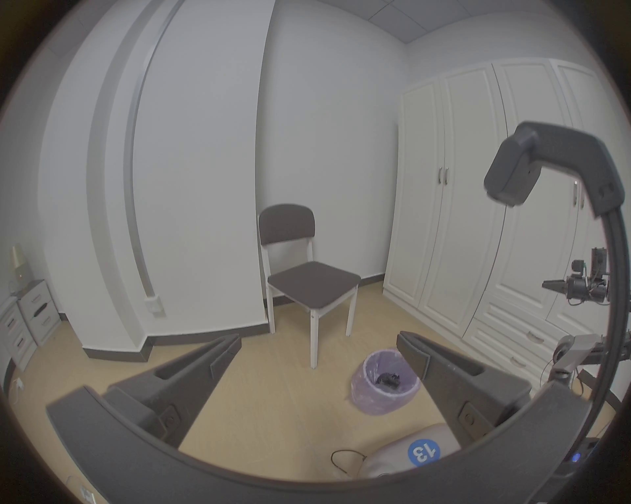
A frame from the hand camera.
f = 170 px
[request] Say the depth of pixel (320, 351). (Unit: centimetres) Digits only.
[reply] 91.2
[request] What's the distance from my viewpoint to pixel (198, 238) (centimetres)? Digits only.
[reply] 72.7
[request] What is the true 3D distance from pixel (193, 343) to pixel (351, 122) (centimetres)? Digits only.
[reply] 190.3
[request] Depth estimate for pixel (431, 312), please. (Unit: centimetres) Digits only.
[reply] 102.2
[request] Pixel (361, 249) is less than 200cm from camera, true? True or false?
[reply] True
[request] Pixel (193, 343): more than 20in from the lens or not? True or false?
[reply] True
